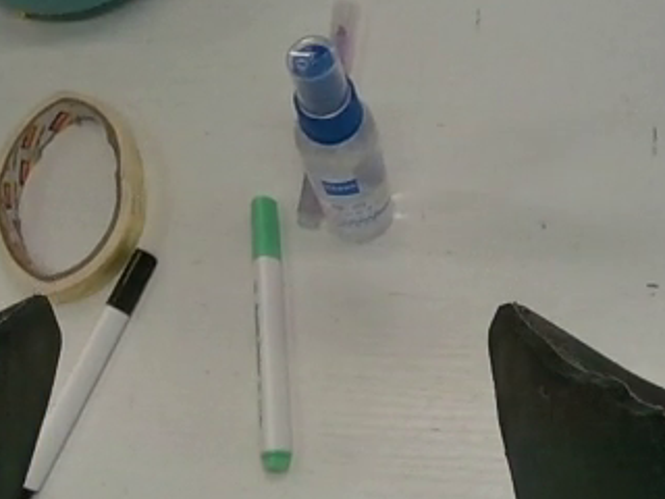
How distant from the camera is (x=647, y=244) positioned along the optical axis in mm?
357

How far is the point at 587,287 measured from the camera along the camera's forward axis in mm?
354

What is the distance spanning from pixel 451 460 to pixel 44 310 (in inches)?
9.03

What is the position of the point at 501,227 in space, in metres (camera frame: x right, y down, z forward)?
(0.076, -0.010, 0.368)

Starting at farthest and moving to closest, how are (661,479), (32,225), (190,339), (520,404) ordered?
(32,225) → (190,339) → (520,404) → (661,479)

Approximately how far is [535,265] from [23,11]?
295 millimetres

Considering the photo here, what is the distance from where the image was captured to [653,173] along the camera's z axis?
36.7 cm

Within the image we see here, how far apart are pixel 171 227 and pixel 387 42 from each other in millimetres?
142

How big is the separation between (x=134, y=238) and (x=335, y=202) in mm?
110

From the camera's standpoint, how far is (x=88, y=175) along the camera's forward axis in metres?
0.41

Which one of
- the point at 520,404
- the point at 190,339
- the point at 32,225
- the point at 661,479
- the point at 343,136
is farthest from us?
the point at 32,225

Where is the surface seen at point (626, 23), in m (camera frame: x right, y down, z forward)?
(0.142, -0.109, 0.394)

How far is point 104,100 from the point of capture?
422 millimetres

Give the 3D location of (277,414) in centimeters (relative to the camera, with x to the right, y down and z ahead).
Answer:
(-2.3, 7.0, 34.6)

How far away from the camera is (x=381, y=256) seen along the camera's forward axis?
1.218 ft

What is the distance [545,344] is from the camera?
0.404 ft

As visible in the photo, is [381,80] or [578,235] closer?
[578,235]

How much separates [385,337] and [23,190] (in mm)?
201

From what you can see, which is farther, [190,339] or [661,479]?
[190,339]

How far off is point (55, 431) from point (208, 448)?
0.07m

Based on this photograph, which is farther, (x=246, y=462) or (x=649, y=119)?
(x=649, y=119)

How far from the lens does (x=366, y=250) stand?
1.226 feet

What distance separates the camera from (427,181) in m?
0.38
